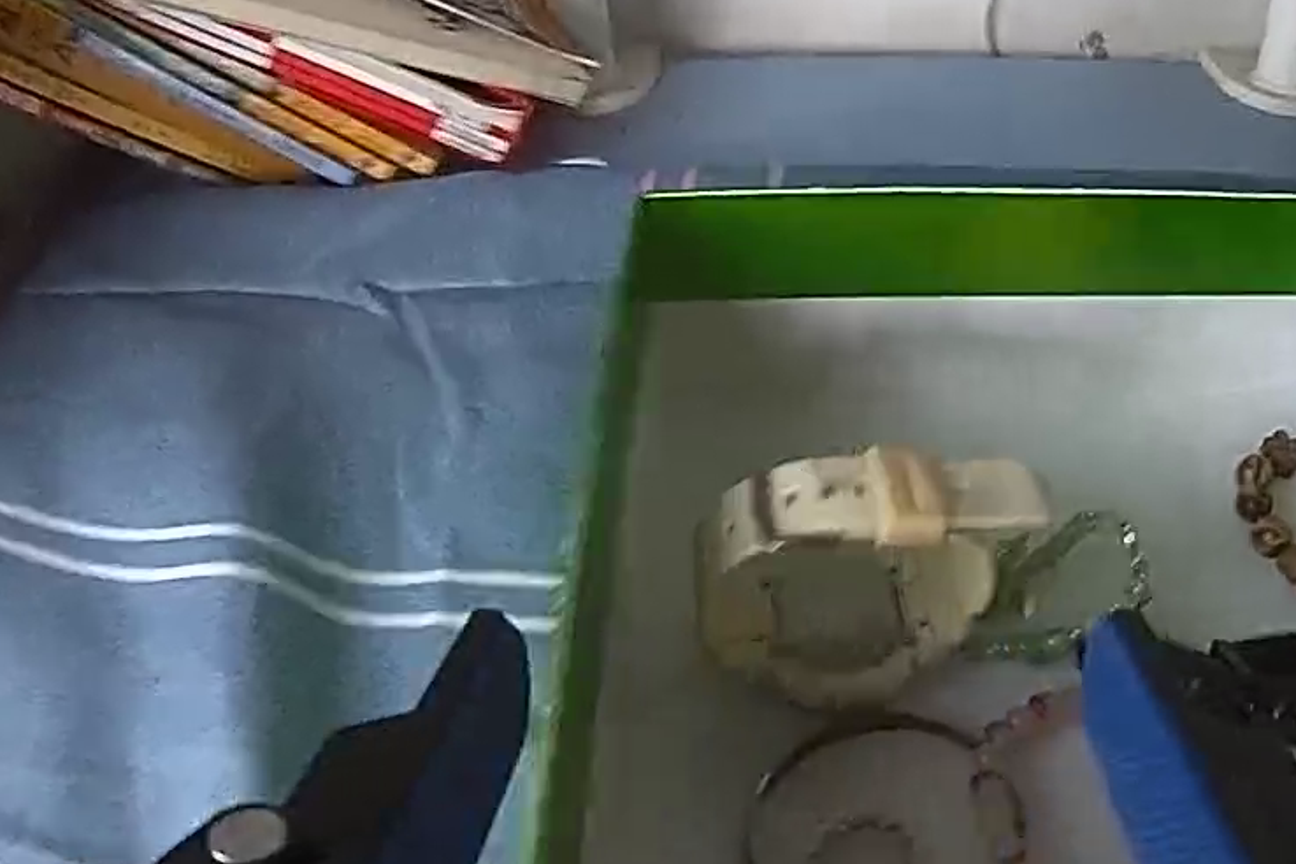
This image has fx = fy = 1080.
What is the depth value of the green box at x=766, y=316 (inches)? 11.5 in.
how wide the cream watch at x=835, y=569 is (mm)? 64 mm.
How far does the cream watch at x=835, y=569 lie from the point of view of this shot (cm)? 21.5 cm.
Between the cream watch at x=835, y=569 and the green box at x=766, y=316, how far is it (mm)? 95 mm.
